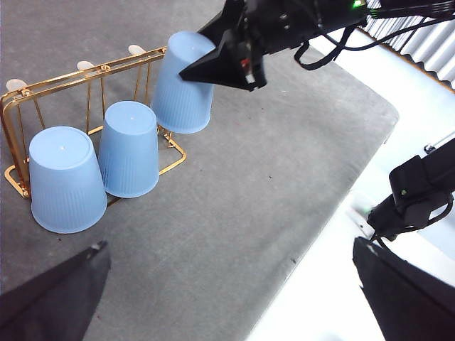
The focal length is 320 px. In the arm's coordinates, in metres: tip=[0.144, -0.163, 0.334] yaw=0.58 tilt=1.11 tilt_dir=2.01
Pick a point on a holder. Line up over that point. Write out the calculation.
Holder: pixel (14, 99)
Where the gripper would land: below the picture
Gap right in the picture ≈ -0.182 m
Gap up in the picture ≈ 0.198 m
Picture right, in the arm's axes = (cos(yaw), sin(yaw)) = (cos(0.58), sin(0.58)) = (0.836, 0.548)
Picture up, in the arm's axes = (-sin(yaw), cos(yaw)) = (-0.548, 0.836)
Move = gap right × picture right + gap up × picture up = -0.182 × (0.836, 0.548) + 0.198 × (-0.548, 0.836) = (-0.261, 0.066) m
Target = tip + move = (0.144, -0.163) + (-0.261, 0.066) = (-0.117, -0.097) m
Distance to move = √((-0.261)² + 0.066²) = 0.269 m
Already lined up (within 0.02 m)? 0.269 ≥ 0.02, so no
